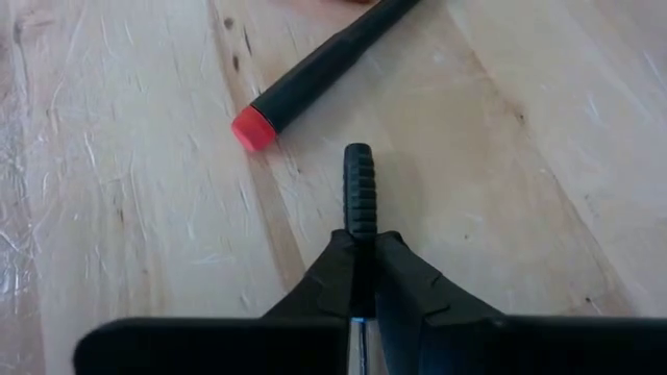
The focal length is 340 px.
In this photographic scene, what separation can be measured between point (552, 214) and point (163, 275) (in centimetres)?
11.2

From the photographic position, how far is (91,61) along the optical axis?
0.12 metres

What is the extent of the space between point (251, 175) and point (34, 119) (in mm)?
77

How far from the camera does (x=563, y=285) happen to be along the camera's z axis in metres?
0.09

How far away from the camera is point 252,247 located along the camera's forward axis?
0.315 ft

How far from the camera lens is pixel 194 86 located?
0.11 metres

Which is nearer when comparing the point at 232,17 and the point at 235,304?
the point at 235,304

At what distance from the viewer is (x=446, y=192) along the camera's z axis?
0.323 feet

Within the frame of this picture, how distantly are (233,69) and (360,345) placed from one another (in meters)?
0.10

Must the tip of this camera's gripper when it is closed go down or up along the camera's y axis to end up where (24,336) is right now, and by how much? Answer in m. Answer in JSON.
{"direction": "down", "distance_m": 0.021}

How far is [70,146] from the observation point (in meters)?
0.11

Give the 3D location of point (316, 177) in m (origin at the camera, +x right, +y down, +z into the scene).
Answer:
(-0.006, -0.004, 0.101)

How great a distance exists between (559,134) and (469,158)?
29 millimetres

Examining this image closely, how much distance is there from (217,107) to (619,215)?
12.4cm

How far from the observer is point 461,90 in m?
0.11

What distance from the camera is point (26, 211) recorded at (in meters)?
0.10

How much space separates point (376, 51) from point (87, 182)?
0.330 ft

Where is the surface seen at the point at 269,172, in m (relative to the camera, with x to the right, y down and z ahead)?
(-0.020, -0.005, 0.102)

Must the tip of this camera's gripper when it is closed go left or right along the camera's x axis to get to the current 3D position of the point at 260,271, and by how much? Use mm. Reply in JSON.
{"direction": "left", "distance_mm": 31}

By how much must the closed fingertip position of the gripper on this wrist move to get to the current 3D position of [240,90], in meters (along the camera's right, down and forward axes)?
(-0.041, -0.052, 0.000)

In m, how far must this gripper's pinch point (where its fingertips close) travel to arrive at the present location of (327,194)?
0.02

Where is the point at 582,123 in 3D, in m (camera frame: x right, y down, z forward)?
(0.075, -0.020, 0.102)

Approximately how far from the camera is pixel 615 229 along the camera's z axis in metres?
0.09
